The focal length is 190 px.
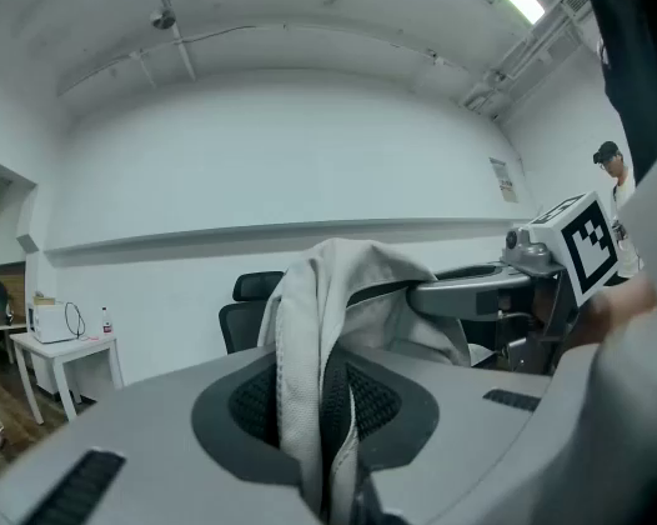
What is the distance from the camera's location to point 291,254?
1239 millimetres

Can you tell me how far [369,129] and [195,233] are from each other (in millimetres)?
1560

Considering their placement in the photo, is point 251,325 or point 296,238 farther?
point 296,238

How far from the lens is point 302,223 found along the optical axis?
1139 millimetres

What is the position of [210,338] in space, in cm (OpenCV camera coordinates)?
(-75.9, 51.2, 105.5)

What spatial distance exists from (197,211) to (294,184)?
648mm

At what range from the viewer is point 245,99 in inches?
45.26

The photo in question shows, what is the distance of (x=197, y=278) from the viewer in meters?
1.081

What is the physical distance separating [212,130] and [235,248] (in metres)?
0.936

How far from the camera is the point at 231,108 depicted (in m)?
1.114

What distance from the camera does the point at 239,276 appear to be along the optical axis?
3.453 feet

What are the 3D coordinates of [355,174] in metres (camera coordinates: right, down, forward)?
(0.200, -0.622, 1.259)

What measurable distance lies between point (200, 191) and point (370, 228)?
121.9 centimetres

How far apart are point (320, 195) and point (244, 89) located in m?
1.256

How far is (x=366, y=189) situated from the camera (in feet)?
4.133

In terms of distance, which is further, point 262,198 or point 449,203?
point 449,203

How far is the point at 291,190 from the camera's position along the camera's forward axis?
1.139m

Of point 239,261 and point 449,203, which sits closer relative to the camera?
point 239,261

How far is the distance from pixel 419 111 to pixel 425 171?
0.821 m

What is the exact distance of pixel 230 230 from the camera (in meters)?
1.083

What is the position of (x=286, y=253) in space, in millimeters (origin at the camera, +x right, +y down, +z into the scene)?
(-278, -62, 1232)
